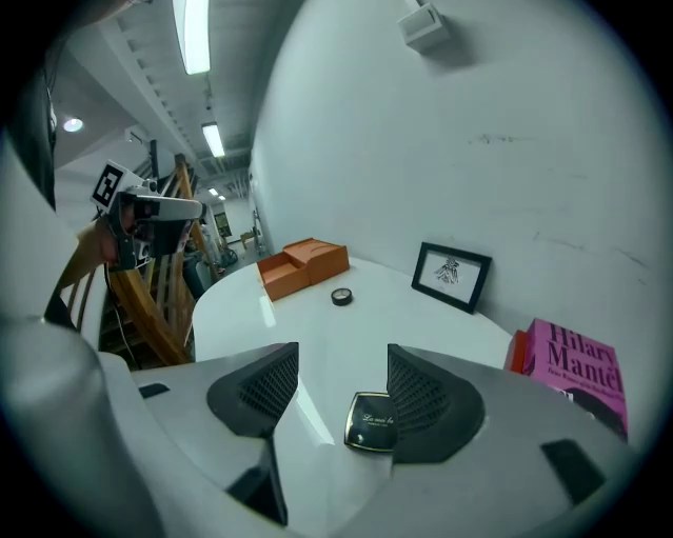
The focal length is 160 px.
camera proximity the spot at column 225, row 275 vs the spot at column 199, row 195 ... the spot at column 225, row 275
closer: the spot at column 427, row 346 or the spot at column 268, row 217 ... the spot at column 427, row 346
the spot at column 399, row 335 range from camera ... 0.256 m
distance camera to the spot at column 478, row 202 ... 0.220 m
the spot at column 343, row 352 camera range ... 0.245 m
